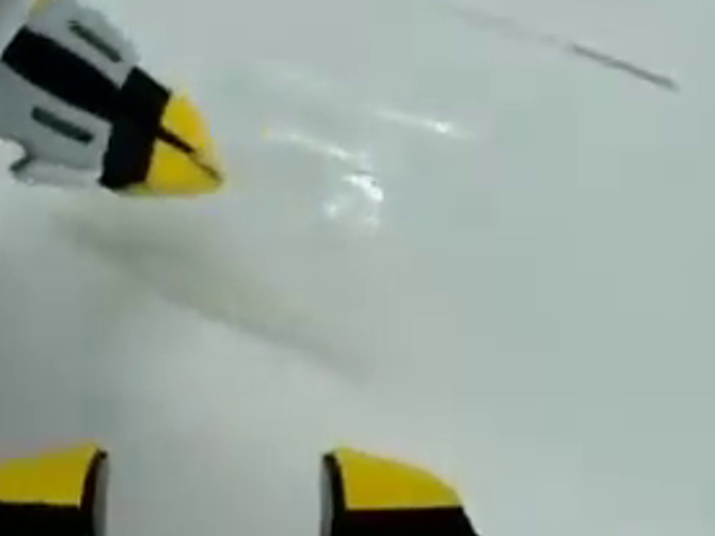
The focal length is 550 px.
Comparing the spot at 591,117 with the spot at 441,472, the object at greater depth is the spot at 591,117.
Looking through the camera, the spot at 182,249 is about 10 inches away.
Of the spot at 154,444 and the spot at 278,296, the one nearer the lens is the spot at 154,444.
The camera depth at the spot at 410,335 is 10 inches.
In this image, the depth of the spot at 374,89 is roughly 15 inches.
